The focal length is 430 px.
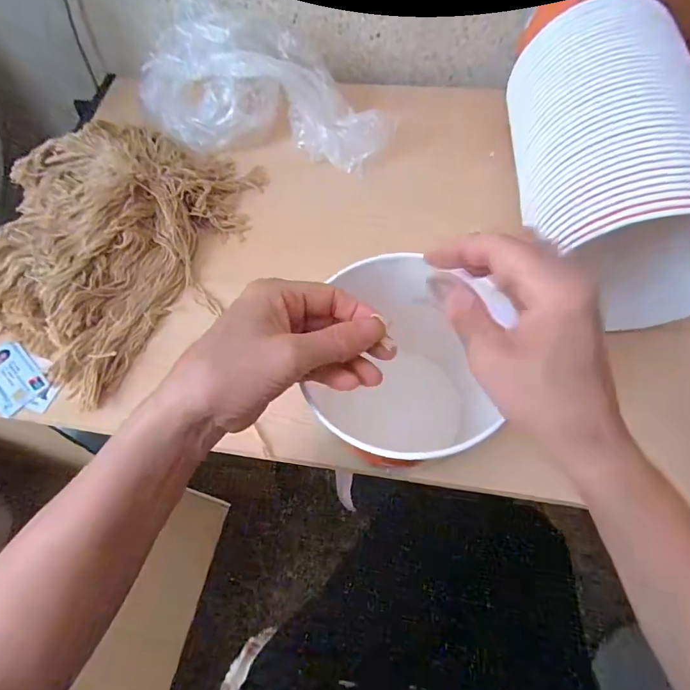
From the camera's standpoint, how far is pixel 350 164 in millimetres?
582

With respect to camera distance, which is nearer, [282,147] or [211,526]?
[282,147]

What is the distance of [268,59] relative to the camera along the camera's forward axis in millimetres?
578

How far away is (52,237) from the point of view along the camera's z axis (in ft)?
1.542

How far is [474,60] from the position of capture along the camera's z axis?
673mm

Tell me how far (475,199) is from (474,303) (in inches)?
15.48

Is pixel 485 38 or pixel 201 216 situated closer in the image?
pixel 201 216

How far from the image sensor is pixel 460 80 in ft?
2.271

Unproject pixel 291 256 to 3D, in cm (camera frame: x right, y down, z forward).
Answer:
(-7.0, -11.3, 55.1)

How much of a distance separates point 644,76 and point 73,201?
0.604 m

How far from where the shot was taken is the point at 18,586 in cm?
22.6

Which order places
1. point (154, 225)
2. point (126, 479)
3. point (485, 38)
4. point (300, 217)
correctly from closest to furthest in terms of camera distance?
point (126, 479) → point (154, 225) → point (300, 217) → point (485, 38)

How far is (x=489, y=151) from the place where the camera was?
59.1 centimetres

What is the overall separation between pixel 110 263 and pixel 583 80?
0.539 m

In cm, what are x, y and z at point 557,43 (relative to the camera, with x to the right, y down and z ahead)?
(23.1, -33.1, 50.1)

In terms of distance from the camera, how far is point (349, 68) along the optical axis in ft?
2.255

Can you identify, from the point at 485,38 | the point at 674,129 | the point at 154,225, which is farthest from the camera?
the point at 485,38

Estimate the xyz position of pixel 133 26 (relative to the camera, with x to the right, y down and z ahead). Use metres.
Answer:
(-0.341, -0.511, 0.687)

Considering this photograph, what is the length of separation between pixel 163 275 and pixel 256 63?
315mm

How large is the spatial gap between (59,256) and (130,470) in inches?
13.71

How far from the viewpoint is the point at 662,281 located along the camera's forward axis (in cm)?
41.6

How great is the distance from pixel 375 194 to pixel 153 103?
1.074ft

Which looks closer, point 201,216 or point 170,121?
point 201,216
